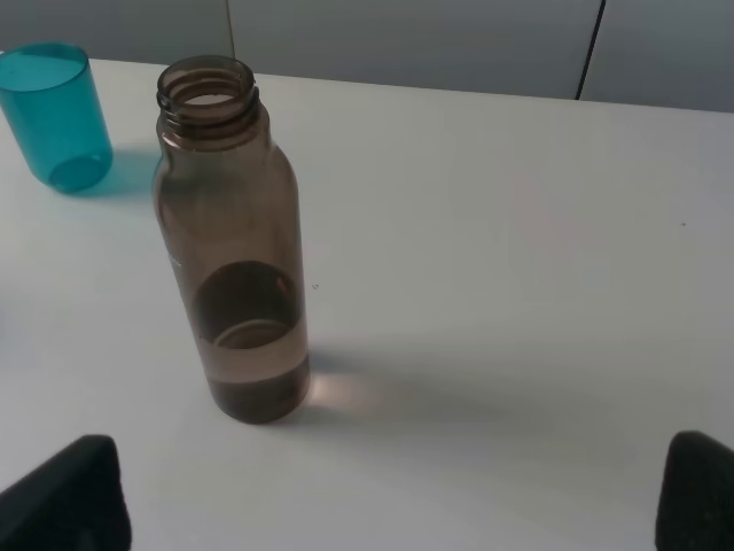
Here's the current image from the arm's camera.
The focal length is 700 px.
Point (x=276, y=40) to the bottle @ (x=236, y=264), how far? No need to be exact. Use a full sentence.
From point (x=276, y=40) to the bottle @ (x=236, y=264) it is 22 inches.
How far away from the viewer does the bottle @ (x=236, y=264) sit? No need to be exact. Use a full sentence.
The distance from the camera to the bottle @ (x=236, y=264) is 13 inches.
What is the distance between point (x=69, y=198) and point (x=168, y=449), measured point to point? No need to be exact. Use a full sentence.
Between point (x=69, y=198) and point (x=168, y=449), the distance is 10 inches.
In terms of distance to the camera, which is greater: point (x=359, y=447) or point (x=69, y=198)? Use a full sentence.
Of point (x=359, y=447) and point (x=69, y=198), the camera is farther from point (x=69, y=198).
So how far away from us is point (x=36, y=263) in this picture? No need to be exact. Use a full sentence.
Relative to the camera, point (x=36, y=263) sits at a depth of 20 inches.
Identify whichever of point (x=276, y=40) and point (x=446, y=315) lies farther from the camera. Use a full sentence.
Of the pair point (x=276, y=40) and point (x=446, y=315), the one farther out is point (x=276, y=40).
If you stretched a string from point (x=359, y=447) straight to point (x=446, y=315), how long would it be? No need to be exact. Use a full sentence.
The distance of point (x=359, y=447) from point (x=446, y=315) is about 5 inches.
